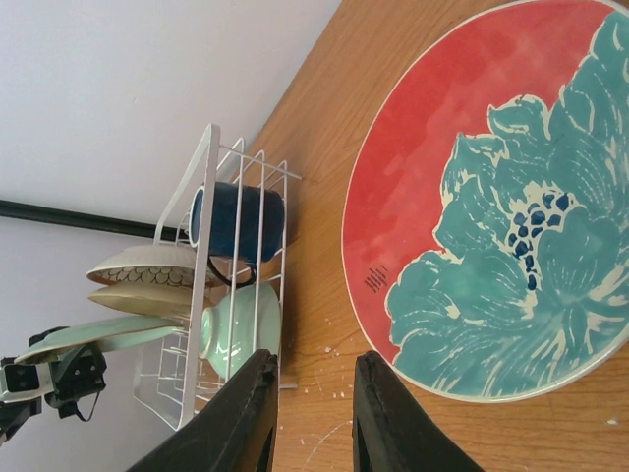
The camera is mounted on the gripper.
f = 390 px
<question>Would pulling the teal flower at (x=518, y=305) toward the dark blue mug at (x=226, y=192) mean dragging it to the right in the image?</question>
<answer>no</answer>
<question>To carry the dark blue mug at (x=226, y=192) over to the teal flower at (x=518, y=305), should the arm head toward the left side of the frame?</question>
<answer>no</answer>
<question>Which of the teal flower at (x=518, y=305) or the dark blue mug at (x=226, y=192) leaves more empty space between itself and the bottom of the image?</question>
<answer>the dark blue mug</answer>
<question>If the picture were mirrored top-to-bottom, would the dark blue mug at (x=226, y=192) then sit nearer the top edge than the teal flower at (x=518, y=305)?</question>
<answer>no</answer>
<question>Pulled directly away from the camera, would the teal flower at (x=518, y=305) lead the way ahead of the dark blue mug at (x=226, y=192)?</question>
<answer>no</answer>
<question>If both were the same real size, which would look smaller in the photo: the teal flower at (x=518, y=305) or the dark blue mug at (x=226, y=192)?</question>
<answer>the dark blue mug</answer>
